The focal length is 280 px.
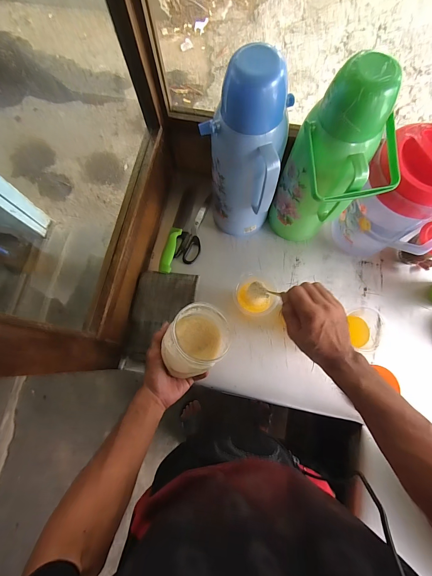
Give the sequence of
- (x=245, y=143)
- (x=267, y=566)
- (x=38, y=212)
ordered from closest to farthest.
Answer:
(x=267, y=566) → (x=245, y=143) → (x=38, y=212)

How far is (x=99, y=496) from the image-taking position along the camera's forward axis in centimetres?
38.7

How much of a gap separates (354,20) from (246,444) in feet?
9.07

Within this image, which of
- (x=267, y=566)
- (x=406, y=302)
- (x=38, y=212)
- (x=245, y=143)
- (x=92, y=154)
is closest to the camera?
(x=267, y=566)

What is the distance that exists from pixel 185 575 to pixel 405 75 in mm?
2506

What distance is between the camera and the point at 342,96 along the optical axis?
1.216 ft

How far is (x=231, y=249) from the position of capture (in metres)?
0.70

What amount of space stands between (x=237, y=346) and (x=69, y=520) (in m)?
0.41

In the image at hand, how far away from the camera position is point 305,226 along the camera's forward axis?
25.47 inches

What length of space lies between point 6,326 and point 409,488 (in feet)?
1.61

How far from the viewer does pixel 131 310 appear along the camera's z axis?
2.175 ft

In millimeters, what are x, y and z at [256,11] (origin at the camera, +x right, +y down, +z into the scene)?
(302, -2063, 2108)

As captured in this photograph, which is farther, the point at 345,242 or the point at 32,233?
the point at 32,233

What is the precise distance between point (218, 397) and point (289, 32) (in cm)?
249.0

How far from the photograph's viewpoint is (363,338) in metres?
0.59

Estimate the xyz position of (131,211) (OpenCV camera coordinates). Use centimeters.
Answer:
(-16.0, -14.6, 53.7)

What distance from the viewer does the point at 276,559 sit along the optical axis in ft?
0.80

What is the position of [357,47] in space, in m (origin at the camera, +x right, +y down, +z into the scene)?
(0.940, -1.595, 1.872)

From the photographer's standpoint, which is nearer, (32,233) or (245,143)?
(245,143)

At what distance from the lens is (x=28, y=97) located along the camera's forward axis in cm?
214.8

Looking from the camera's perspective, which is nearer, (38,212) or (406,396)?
(406,396)

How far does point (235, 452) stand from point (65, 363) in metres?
0.30

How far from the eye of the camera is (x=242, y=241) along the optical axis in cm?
71.2
